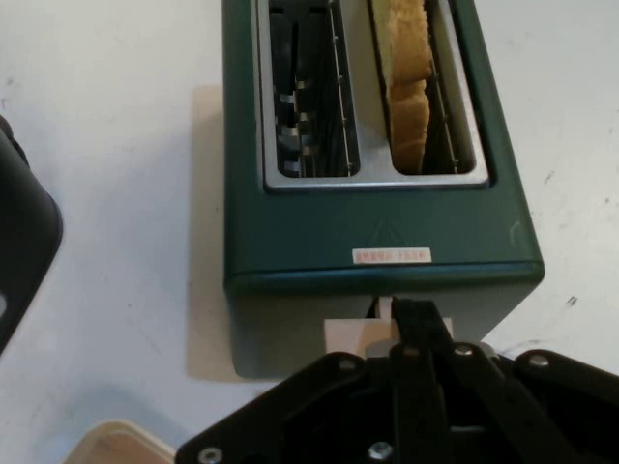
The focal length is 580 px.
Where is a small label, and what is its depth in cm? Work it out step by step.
Location: (393, 256)
Endpoints: (352, 256), (430, 256)
Apparent size = 430 - 352 = 78 px
Real size ≈ 3.0 cm
Distance = focal length · real size / apparent size = 580 · 3.0 / 78 = 22.3 cm
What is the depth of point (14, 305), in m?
0.355
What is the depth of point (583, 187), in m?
0.429
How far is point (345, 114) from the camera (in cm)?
26.1
